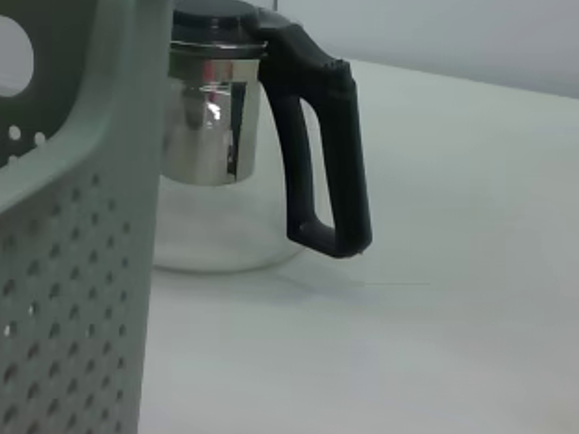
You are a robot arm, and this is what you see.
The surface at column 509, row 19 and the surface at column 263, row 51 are 44 centimeters apart.
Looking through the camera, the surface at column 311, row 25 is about 96 centimeters away.
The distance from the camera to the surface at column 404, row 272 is 58 centimeters.
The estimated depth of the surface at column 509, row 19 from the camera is 91 centimeters.
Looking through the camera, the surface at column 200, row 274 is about 55 centimeters away.
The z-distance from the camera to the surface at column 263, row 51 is 52 centimeters.
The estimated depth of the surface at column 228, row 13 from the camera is 53 centimeters.
